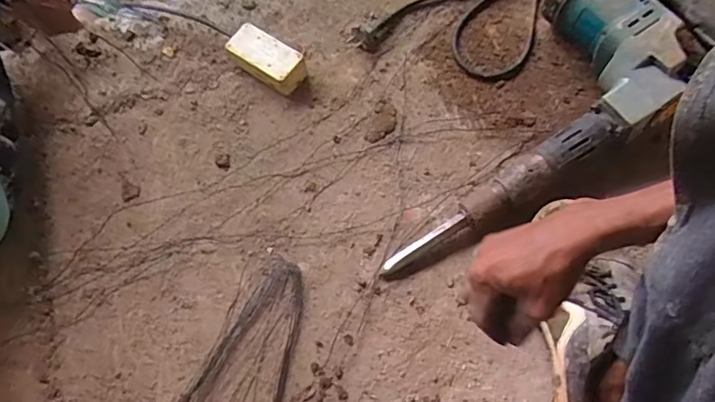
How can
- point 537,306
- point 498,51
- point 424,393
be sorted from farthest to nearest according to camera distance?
point 498,51
point 424,393
point 537,306

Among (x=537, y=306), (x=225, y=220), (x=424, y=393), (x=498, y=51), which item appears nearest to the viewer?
(x=537, y=306)

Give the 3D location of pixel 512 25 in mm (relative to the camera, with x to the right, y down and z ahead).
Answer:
(220, -249, 775)

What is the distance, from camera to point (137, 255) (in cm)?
67.7

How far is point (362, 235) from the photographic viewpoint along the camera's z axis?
67.0 centimetres

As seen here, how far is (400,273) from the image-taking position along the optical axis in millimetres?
648

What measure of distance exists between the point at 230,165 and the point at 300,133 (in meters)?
0.103

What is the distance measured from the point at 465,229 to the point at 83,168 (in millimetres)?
523

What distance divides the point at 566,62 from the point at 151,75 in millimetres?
587

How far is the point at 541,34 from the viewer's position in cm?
77.2

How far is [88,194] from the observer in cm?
71.3

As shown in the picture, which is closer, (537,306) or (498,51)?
(537,306)

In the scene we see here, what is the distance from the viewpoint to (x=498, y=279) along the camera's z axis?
0.412 m

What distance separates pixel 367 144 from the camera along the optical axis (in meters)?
0.715

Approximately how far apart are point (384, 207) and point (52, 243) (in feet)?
1.425

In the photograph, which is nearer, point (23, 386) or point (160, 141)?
point (23, 386)

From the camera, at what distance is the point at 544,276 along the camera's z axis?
1.305 feet

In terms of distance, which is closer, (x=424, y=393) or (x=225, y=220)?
(x=424, y=393)

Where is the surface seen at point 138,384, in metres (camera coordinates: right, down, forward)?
(-0.257, 0.216, 0.614)

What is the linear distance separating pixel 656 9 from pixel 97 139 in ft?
2.439

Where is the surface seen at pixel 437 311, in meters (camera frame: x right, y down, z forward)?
(0.094, 0.131, 0.625)

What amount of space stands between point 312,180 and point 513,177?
25.3cm

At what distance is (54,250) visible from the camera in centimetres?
68.2
